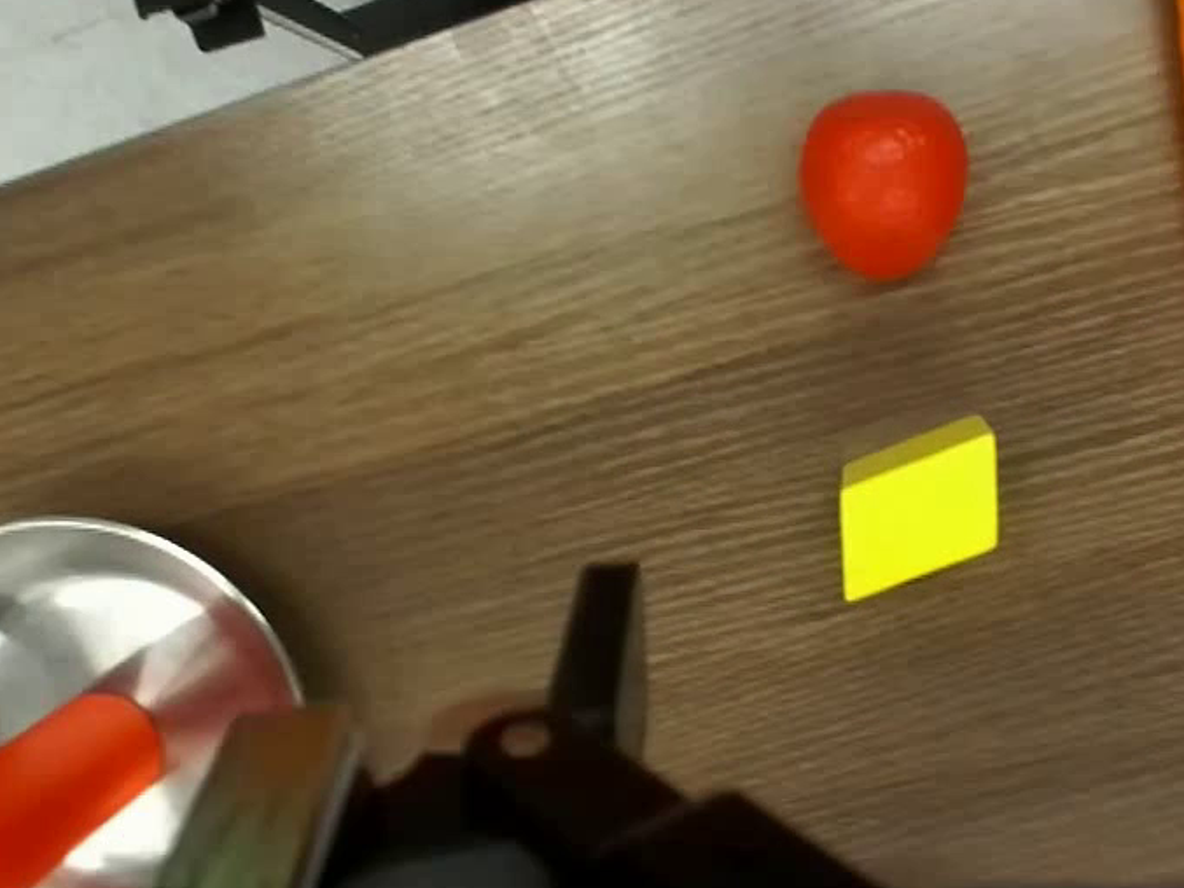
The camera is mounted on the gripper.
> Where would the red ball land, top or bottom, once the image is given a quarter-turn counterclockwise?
Top
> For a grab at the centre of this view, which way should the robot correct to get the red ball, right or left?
Right
